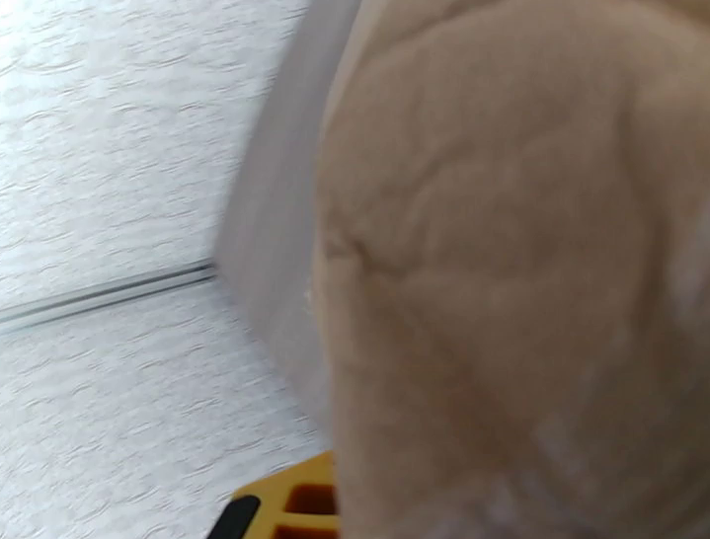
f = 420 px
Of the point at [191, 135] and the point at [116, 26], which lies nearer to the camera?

The point at [116, 26] is the nearer one.

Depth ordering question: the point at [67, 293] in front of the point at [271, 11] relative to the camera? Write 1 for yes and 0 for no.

0

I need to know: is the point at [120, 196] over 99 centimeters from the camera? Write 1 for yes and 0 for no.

0

